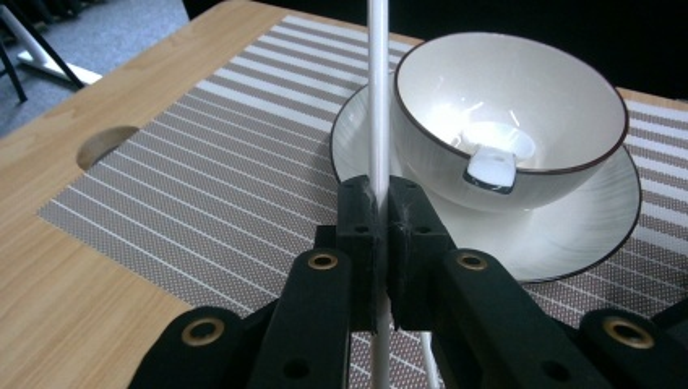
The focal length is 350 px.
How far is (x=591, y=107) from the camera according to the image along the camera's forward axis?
0.612 ft

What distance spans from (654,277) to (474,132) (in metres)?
0.127

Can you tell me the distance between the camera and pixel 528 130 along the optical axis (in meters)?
0.216

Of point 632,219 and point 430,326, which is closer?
point 430,326

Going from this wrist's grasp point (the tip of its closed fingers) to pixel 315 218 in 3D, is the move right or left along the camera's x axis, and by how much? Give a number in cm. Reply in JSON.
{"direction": "left", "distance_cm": 2.8}

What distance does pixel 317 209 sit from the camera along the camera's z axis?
0.730 ft

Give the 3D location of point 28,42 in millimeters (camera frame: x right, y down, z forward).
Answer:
(-1203, -582, 1338)

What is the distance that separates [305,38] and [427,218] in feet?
1.058

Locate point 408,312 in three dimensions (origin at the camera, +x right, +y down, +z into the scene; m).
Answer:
(0.015, 0.027, 0.081)

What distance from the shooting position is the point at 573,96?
0.196 m

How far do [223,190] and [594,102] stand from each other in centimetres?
22.3

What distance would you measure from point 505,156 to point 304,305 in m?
0.110

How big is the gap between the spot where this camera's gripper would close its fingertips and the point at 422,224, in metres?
0.031

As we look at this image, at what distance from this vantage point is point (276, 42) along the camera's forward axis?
350mm

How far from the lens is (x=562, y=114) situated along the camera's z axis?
20.2cm

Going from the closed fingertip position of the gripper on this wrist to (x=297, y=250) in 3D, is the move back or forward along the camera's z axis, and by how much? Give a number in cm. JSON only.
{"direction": "forward", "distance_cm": 9.2}

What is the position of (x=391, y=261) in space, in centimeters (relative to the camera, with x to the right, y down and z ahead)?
(1.2, 1.7, 8.9)

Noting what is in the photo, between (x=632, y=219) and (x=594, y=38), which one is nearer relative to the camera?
(x=632, y=219)

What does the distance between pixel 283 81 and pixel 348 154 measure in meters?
0.128

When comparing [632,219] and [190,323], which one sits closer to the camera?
[190,323]

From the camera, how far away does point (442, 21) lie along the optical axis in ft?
3.571

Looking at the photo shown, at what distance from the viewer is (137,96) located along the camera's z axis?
0.299 m

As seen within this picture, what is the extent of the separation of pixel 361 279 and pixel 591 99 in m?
0.182

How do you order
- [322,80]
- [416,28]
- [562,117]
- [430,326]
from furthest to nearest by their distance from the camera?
[416,28] > [322,80] > [562,117] > [430,326]

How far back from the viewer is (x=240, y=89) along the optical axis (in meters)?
0.302

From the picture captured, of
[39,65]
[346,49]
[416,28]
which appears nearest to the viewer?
[346,49]

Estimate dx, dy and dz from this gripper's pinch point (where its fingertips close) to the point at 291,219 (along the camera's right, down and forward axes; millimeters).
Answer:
(-43, 9, 106)
